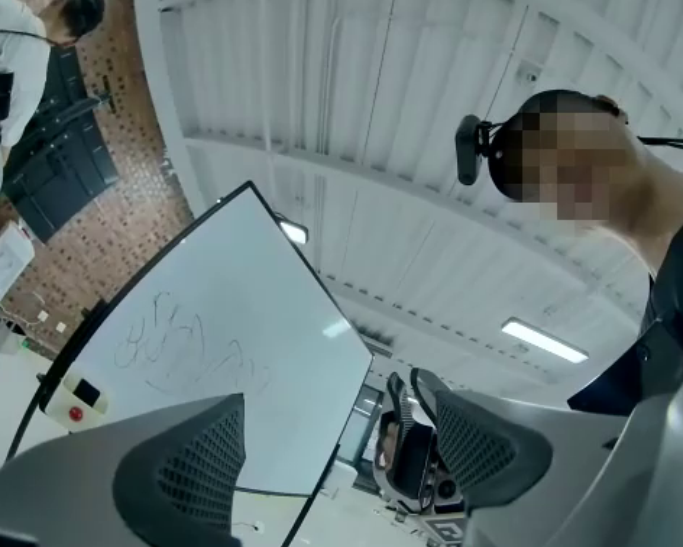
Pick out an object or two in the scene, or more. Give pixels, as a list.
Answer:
- box [77, 398]

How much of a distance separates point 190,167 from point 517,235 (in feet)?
11.972

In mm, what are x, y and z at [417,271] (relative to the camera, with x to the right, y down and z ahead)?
(860, -30, 2394)

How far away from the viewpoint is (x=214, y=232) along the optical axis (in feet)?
2.018

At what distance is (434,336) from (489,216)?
1.902 m

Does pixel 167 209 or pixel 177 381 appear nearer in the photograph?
pixel 177 381

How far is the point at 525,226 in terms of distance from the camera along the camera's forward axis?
1.467 m

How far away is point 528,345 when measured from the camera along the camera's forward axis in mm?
2340

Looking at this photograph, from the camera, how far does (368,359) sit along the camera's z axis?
4.242 feet

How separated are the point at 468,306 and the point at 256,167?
113.62 inches

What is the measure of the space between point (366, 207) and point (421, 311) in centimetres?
165.4

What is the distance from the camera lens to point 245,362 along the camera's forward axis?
2.177ft

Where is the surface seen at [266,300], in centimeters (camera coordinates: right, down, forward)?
(-26.8, 9.5, 75.7)

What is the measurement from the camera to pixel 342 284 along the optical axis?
3.277 metres

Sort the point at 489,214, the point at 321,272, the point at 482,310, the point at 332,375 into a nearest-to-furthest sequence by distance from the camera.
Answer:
the point at 332,375 < the point at 489,214 < the point at 482,310 < the point at 321,272

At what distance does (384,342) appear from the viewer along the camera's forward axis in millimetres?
3968

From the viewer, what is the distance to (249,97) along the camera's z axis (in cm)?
166.2

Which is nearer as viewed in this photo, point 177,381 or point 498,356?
point 177,381
